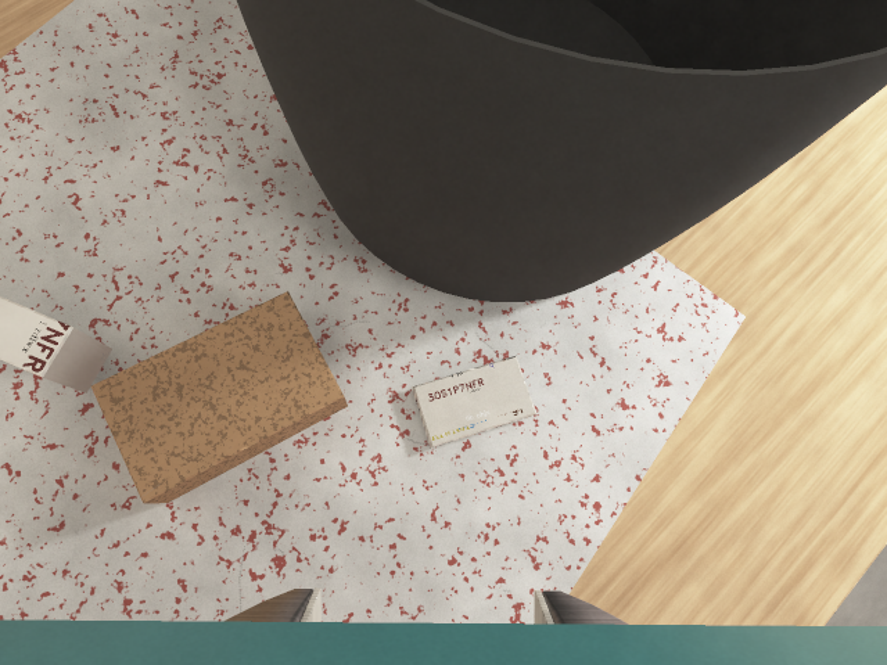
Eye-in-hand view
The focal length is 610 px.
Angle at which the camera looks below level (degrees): 74
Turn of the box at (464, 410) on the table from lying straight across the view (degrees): 18
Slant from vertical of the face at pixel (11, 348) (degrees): 90
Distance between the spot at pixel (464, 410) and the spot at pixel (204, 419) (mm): 121
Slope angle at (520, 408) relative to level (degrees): 1
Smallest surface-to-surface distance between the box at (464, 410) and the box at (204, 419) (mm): 33
